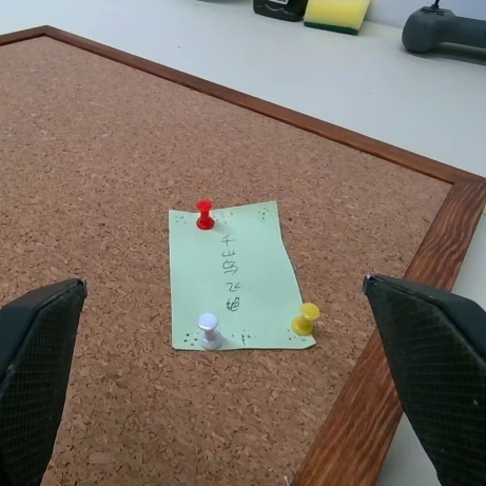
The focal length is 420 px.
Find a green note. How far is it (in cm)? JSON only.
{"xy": [233, 273], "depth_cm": 16.7}
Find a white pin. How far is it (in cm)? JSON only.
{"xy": [212, 342], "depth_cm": 14.2}
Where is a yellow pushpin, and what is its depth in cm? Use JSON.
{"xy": [303, 324], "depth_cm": 14.6}
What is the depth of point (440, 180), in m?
0.236
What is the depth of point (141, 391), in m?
0.129
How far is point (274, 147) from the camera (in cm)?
25.1
